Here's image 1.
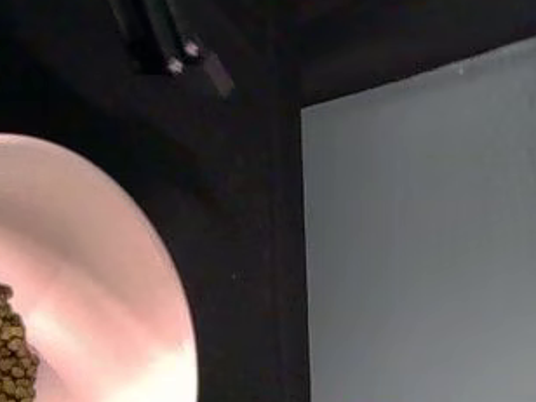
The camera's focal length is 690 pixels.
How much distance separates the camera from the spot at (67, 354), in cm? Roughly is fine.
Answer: Approximately 27 centimetres
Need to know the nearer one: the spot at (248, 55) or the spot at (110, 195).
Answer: The spot at (110, 195)
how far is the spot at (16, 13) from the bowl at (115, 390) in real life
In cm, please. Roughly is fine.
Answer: Approximately 18 centimetres
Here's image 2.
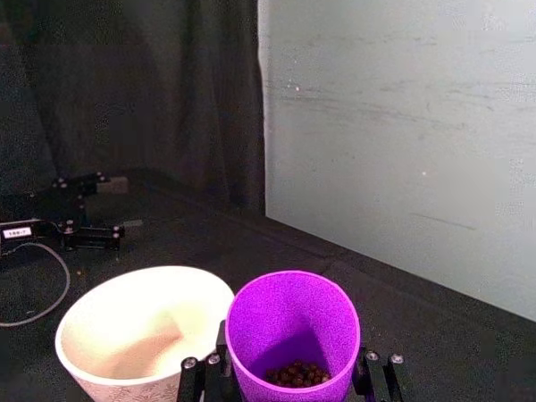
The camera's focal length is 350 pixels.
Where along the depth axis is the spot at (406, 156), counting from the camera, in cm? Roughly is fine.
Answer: Approximately 71 centimetres
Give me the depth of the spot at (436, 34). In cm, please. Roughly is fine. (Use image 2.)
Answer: Approximately 62 centimetres
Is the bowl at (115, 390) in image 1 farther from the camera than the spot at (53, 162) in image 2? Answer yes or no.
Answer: No
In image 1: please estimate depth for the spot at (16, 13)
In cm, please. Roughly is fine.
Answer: Approximately 33 centimetres
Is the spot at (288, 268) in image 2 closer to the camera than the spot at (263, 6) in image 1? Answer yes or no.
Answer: Yes
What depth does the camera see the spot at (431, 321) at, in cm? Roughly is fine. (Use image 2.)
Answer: Approximately 37 centimetres
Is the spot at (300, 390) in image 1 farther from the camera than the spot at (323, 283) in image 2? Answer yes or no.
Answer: Yes
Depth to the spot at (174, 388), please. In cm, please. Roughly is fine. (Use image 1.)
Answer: Approximately 26 centimetres
